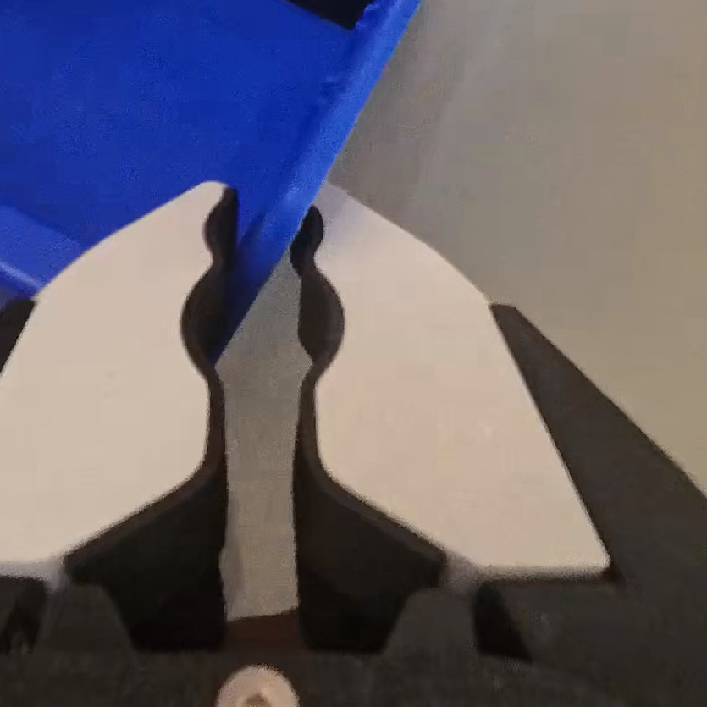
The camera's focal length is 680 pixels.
Query: camera to point 481,67 distance pls
Result: 254 mm
Query: In this picture, how far from the camera is point 578,455?
Result: 80 mm
Query: quick check: point 584,29 or point 513,530 closer to cam?
Result: point 513,530
Query: How far does the camera sit from point 171,229?
Result: 105 mm
Query: Find the real distance, not the image one, between point 513,530 and point 578,455.
Result: 13 mm
Query: how far apart point 481,67 and point 171,229
Result: 191 mm
Query: Can you tell how far point 697,345 is from the camera?
Result: 230 mm
